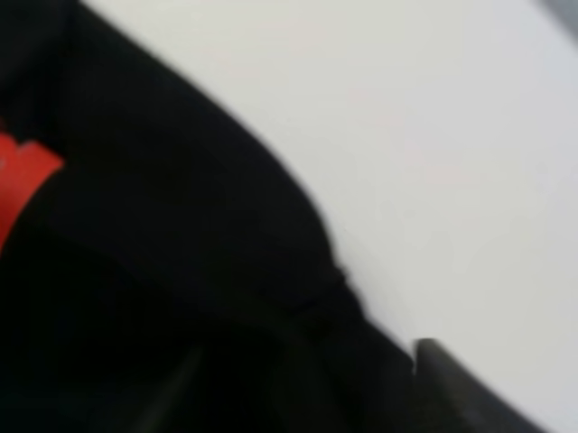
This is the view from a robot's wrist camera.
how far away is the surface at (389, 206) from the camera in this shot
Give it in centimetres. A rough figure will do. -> 20cm.
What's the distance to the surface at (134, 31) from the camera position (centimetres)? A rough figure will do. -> 17cm.
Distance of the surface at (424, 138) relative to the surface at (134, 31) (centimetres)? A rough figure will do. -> Straight line: 11cm.
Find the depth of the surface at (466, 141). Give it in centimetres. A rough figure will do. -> The surface at (466, 141) sits about 23cm away.
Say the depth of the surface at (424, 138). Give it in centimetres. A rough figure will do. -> 22cm, roughly.
